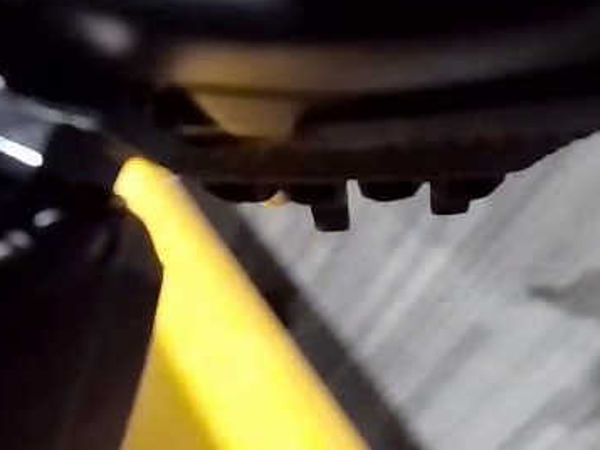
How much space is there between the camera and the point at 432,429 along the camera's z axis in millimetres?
661

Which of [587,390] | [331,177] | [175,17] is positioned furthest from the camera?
[587,390]

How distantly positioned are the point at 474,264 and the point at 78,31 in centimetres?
63.9

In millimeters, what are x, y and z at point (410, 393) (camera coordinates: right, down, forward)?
(157, 238, 687)

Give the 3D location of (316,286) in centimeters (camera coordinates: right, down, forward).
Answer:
(2.9, 10.2, 81.6)

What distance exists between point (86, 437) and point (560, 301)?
23.67 inches

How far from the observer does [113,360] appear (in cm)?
6.4

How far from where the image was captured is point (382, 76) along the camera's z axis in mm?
52

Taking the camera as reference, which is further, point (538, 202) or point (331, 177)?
point (538, 202)

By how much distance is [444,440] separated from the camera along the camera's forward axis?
0.648m

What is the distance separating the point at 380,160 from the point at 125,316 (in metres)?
0.039

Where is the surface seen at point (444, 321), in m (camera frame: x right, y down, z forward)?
(0.192, 0.129, 0.659)

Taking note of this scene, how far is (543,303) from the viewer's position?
22.72 inches

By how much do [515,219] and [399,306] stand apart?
19.5 centimetres

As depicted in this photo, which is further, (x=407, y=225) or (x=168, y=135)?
(x=407, y=225)

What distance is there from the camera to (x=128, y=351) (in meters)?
0.068

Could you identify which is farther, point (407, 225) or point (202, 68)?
point (407, 225)

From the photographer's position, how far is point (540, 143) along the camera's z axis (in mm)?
67

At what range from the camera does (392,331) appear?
28.08 inches

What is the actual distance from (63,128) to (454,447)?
696 mm

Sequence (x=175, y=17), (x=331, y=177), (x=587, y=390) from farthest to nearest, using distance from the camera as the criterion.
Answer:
1. (x=587, y=390)
2. (x=331, y=177)
3. (x=175, y=17)

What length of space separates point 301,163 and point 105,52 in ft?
0.092

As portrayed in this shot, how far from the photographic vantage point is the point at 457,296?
2.127ft
